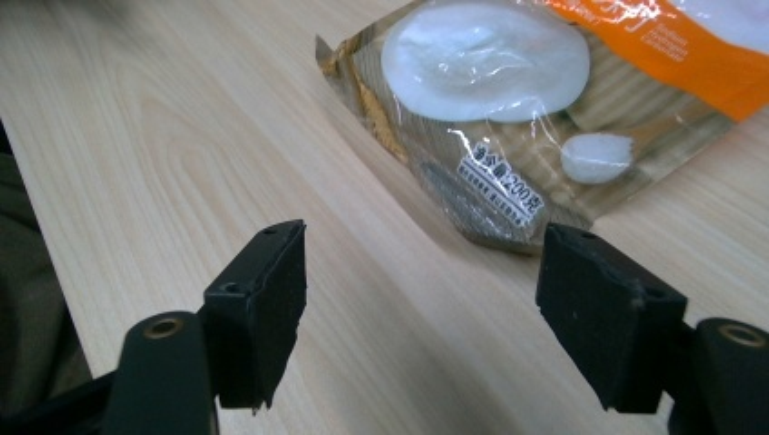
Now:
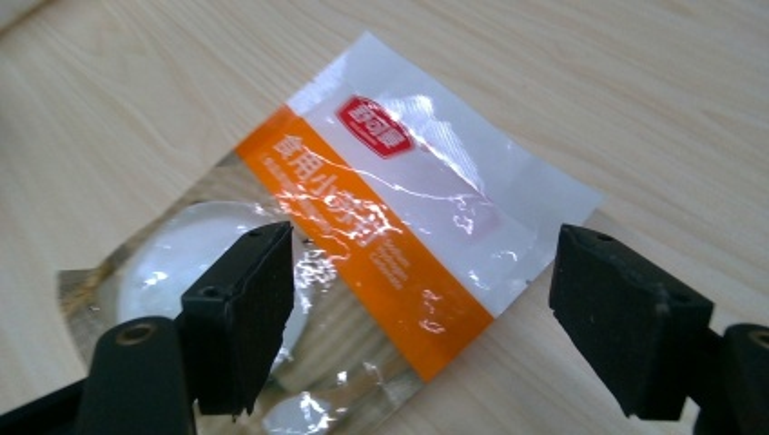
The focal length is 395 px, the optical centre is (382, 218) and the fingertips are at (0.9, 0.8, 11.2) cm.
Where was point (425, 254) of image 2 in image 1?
[704, 34]
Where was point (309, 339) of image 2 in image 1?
[592, 93]
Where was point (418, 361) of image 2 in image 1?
[725, 105]
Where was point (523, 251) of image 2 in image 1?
out of view
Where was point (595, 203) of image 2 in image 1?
out of view
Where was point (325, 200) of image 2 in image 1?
out of view
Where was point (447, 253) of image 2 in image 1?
[732, 31]
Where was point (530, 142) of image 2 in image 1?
out of view
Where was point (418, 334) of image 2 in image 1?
[718, 86]
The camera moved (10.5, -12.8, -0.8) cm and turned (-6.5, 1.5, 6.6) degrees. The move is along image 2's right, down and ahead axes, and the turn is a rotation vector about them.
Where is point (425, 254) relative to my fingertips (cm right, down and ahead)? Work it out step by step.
Match in image 1: (704, 34)
Lens distortion: small
Corrected for the turn = (704, 34) rotated by (6.5, -1.5, -6.6) degrees = (681, -57)
Shift in y = -57 - 254 = -311 px
Pixels from centre = -57 - 218 = -275 px
Depth = (focal length * move down - pixels from centre * move ahead) / shift = (395 * (-12.8) - (-275) * (-0.8)) / (-311) = (-5056 - 220) / (-311) = -5276 / (-311) = 17.0 cm
Right of the camera = (x - centre x) * depth / focal length = (425 - 382) * 17.0 / 395 = 1.9 cm
Down from the camera = (y - centre y) * depth / focal length = (254 - 218) * 17.0 / 395 = 1.5 cm
Offset = (right, down, depth) - fingertips = (1.9, 1.5, 17.0) - (0.9, 0.8, 11.2) = (1.0, 0.7, 5.8) cm
Between the fingers? no
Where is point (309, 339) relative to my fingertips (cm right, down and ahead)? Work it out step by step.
Match in image 1: (592, 93)
Lens distortion: small
Corrected for the turn = (592, 93) rotated by (6.5, -1.5, -6.6) degrees = (570, 20)
Shift in y = 20 - 339 = -319 px
Pixels from centre = 20 - 218 = -198 px
Depth = (focal length * move down - pixels from centre * move ahead) / shift = (395 * (-12.8) - (-198) * (-0.8)) / (-319) = (-5056 - 158.4) / (-319) = -5214.4 / (-319) = 16.3 cm
Right of the camera = (x - centre x) * depth / focal length = (309 - 382) * 16.3 / 395 = -3.0 cm
Down from the camera = (y - centre y) * depth / focal length = (339 - 218) * 16.3 / 395 = 5.0 cm
Offset = (right, down, depth) - fingertips = (-3.0, 5.0, 16.3) - (0.9, 0.8, 11.2) = (-3.9, 4.2, 5.1) cm
Between the fingers? no
